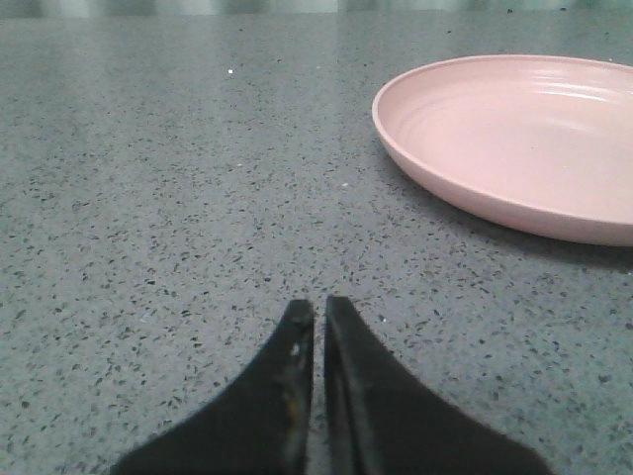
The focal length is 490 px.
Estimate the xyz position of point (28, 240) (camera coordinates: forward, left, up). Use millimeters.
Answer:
(218, 128, -10)

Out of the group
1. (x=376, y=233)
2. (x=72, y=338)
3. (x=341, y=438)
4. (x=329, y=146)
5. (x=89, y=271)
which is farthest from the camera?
(x=329, y=146)

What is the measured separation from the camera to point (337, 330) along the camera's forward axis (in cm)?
9.4

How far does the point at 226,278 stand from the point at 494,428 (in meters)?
0.109

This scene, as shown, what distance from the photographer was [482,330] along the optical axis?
0.570ft

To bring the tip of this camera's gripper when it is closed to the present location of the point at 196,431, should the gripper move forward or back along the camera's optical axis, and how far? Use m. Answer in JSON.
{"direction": "back", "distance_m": 0.056}

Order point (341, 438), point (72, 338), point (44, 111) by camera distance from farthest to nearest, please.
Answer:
point (44, 111)
point (72, 338)
point (341, 438)

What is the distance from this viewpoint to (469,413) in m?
0.148

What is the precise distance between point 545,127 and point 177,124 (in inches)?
9.23

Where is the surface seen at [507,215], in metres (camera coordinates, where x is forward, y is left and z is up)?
(0.204, -0.079, 0.001)

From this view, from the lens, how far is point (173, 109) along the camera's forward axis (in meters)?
0.343

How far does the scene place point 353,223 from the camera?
228mm

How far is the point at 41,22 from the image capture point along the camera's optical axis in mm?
556

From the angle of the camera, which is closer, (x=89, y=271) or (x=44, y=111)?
(x=89, y=271)

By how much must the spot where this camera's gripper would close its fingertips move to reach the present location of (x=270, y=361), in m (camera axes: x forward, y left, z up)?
(-0.035, 0.007, 0.009)

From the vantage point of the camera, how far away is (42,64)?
429 mm

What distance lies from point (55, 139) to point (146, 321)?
182mm

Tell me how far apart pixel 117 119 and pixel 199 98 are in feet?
0.200

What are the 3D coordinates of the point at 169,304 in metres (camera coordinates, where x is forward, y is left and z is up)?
(0.185, 0.056, -0.033)

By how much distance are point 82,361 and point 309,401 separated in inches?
4.33

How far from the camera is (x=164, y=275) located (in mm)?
198

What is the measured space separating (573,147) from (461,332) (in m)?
0.167

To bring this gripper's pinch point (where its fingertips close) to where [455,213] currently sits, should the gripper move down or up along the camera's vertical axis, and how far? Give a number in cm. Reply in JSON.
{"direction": "up", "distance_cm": 3.5}

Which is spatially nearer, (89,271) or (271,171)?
(89,271)

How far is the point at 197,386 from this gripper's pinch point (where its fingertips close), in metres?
0.058

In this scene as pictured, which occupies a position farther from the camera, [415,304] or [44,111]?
[44,111]

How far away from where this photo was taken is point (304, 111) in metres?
0.341
